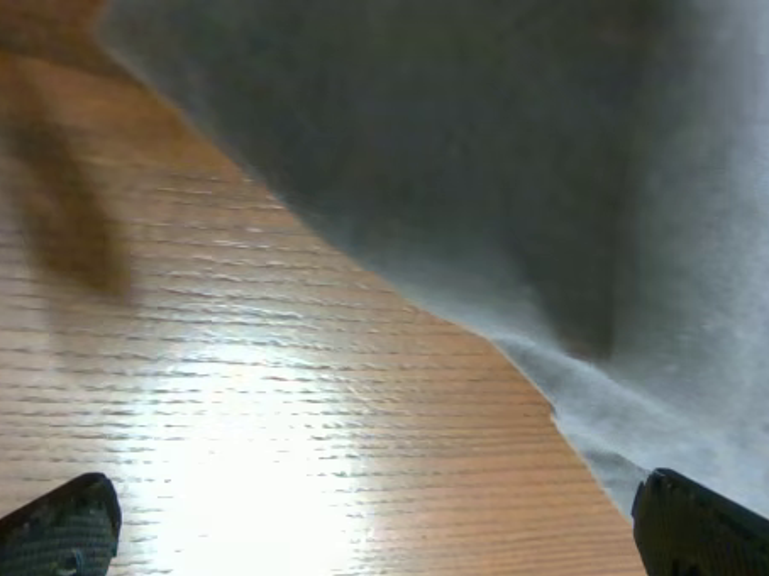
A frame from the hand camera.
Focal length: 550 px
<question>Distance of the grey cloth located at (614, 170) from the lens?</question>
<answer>5.8 inches.</answer>
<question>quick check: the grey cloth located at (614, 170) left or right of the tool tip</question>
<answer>Right.</answer>
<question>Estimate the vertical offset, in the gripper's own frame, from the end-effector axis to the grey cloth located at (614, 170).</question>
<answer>1.6 inches up.</answer>
